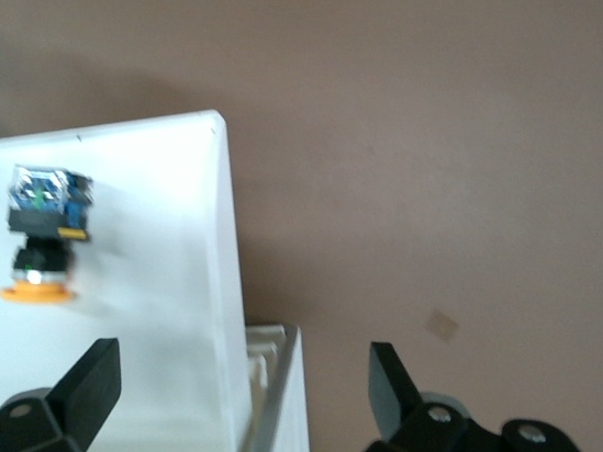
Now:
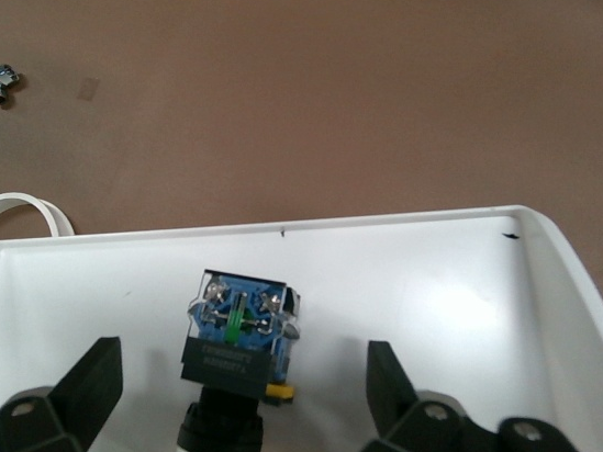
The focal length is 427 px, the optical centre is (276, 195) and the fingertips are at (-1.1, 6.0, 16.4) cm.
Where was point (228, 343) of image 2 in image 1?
[35, 209]
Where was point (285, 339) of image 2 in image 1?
[75, 204]
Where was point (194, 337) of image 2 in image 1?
[14, 206]
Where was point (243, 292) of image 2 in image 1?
[41, 178]
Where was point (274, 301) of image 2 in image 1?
[62, 182]
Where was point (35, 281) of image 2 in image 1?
out of view
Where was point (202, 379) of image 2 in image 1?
[22, 229]
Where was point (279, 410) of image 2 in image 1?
[85, 245]
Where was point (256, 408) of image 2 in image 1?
[63, 245]
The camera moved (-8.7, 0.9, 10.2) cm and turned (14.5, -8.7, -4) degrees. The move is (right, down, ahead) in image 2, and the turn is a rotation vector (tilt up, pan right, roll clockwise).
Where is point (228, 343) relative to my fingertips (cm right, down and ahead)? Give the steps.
In image 1: (35, 209)
Lens distortion: small
With the camera's turn undone = (35, 209) rotated by (-14.5, 8.7, 4) degrees = (104, 301)
Disparity in x = 104 - 228 = -124 px
Pixels from centre = 104 - 276 = -172 px
Depth = (focal length * move right - pixels from centre * move ahead) / disparity = (427 * (-8.7) - (-172) * 10.2) / (-124) = (-3714.9 - (-1754.4)) / (-124) = -1960.5 / (-124) = 15.8 cm
Right of the camera = (x - centre x) * depth / focal length = (228 - 276) * 15.8 / 427 = -1.8 cm
Down from the camera = (y - centre y) * depth / focal length = (343 - 195) * 15.8 / 427 = 5.5 cm
Offset = (right, down, depth) - fingertips = (-1.8, 5.5, 15.8) - (-1.1, 6.0, 16.4) = (-0.7, -0.5, -0.6) cm
Would closing now pinch that exact spot? yes
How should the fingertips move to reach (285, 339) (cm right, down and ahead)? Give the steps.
In image 1: (75, 204)
Lens distortion: small
With the camera's turn undone = (75, 204) rotated by (-14.5, 8.7, 4) degrees = (141, 300)
Disparity in x = 141 - 285 = -144 px
Pixels from centre = 141 - 276 = -135 px
Depth = (focal length * move right - pixels from centre * move ahead) / disparity = (427 * (-8.7) - (-135) * 10.2) / (-144) = (-3714.9 - (-1377)) / (-144) = -2337.9 / (-144) = 16.2 cm
Right of the camera = (x - centre x) * depth / focal length = (285 - 276) * 16.2 / 427 = 0.3 cm
Down from the camera = (y - centre y) * depth / focal length = (339 - 195) * 16.2 / 427 = 5.5 cm
Offset = (right, down, depth) - fingertips = (0.3, 5.5, 16.2) - (-1.1, 6.0, 16.4) = (1.4, -0.5, -0.2) cm
Would closing now pinch that exact spot? yes
